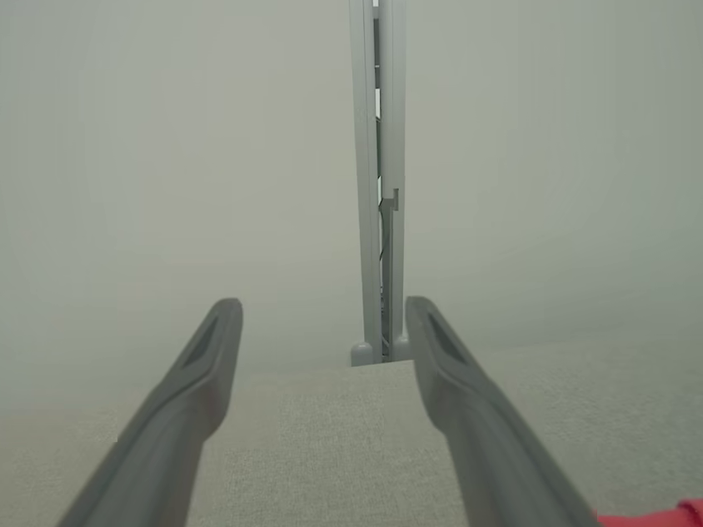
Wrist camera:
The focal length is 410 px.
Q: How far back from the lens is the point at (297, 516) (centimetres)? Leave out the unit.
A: 25.2
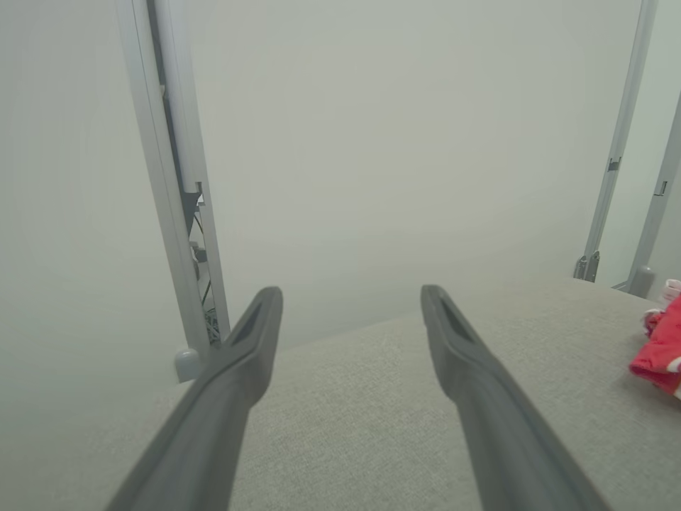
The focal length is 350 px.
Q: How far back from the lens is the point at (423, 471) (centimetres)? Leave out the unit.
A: 20.8
